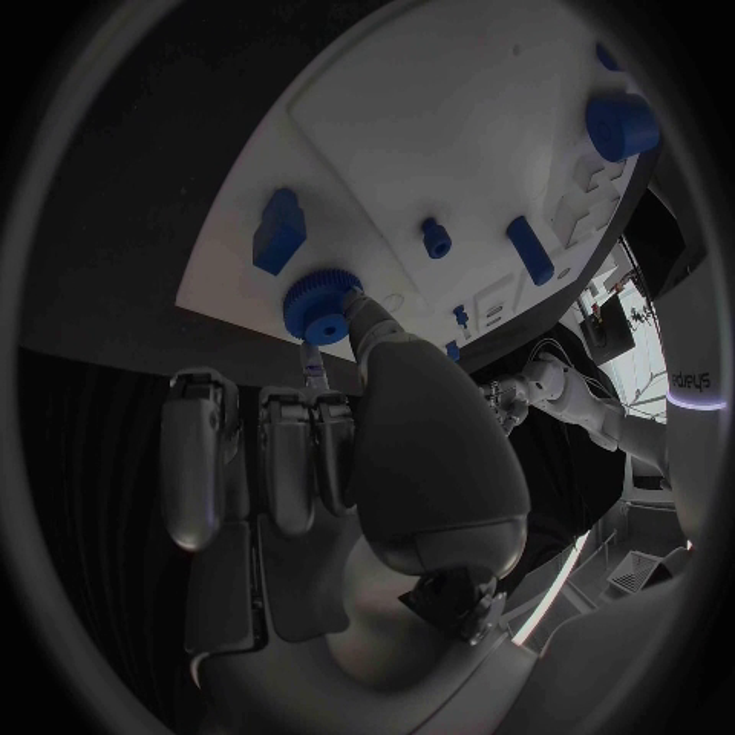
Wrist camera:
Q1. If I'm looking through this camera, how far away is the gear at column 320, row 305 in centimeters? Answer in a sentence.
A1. I'd estimate 12.7 centimeters.

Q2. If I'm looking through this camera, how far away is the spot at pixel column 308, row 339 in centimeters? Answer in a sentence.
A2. I'd estimate 14.1 centimeters.

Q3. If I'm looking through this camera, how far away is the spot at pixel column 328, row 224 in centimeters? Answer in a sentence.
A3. I'd estimate 9.7 centimeters.

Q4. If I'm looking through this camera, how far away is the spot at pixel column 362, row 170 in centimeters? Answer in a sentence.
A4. I'd estimate 6.5 centimeters.

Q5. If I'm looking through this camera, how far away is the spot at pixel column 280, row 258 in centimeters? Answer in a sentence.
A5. I'd estimate 7.4 centimeters.

